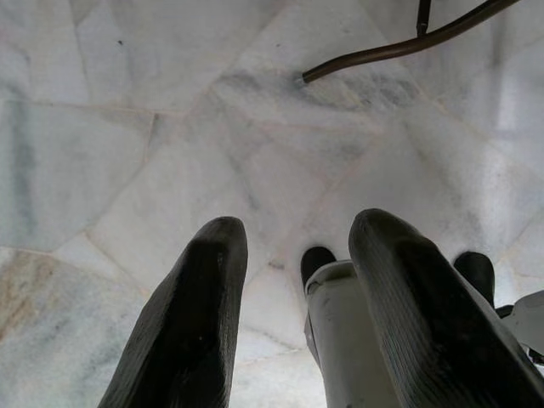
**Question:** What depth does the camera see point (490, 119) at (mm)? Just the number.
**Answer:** 644

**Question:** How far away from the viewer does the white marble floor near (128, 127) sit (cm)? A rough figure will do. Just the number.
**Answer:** 70

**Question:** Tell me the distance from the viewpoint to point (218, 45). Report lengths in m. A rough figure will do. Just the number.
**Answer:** 0.70

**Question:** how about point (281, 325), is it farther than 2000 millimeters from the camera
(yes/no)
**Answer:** no

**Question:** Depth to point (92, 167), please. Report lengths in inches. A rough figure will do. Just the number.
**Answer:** 27

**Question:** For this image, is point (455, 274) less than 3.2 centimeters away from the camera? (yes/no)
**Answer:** no

